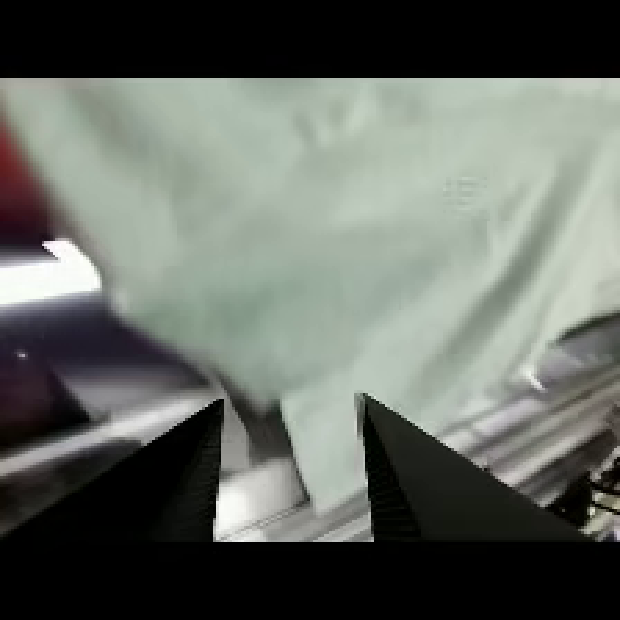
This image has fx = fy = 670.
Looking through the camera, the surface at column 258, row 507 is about 278 mm away.
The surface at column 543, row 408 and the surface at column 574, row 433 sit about 74 mm from each other.
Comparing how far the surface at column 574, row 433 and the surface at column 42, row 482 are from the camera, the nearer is the surface at column 42, row 482.
